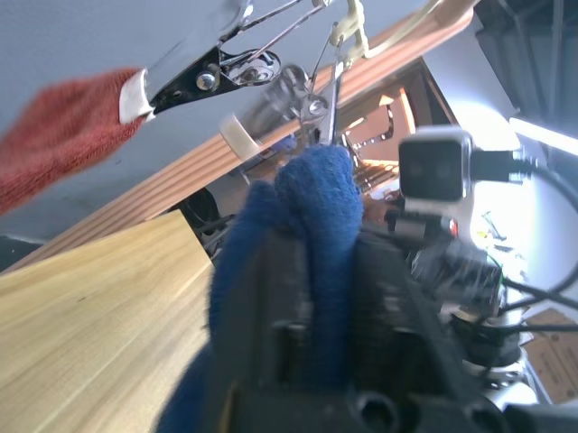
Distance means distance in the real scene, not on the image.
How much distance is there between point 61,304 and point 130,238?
0.513ft

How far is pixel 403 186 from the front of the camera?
0.230m

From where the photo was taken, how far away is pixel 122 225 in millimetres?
569

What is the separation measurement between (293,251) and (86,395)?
0.973 feet

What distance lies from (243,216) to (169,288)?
422mm

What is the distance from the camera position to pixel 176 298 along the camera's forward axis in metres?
0.480

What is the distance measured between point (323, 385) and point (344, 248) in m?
0.030

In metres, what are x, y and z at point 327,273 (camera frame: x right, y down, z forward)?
(0.009, 0.013, 0.080)

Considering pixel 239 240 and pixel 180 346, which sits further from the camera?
pixel 180 346

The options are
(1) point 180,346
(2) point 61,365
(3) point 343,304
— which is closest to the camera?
(3) point 343,304

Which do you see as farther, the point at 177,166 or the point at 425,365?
the point at 177,166

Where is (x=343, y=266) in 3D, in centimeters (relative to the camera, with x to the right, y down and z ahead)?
(1.3, 1.1, 8.1)

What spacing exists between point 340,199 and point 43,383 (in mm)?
292

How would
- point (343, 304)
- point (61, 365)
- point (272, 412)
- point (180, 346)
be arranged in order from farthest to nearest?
1. point (180, 346)
2. point (61, 365)
3. point (343, 304)
4. point (272, 412)

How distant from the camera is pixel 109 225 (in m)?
0.566

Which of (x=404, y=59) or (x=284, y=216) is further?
(x=404, y=59)

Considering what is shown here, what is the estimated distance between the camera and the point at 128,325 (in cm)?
37.4

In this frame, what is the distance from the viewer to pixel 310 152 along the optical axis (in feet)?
0.315

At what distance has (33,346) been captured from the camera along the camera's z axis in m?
0.273

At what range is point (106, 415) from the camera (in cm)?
29.0

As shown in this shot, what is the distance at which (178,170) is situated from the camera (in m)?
0.562

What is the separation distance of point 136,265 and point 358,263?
419 millimetres

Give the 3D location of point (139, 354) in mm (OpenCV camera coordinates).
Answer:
(-152, 140, 364)
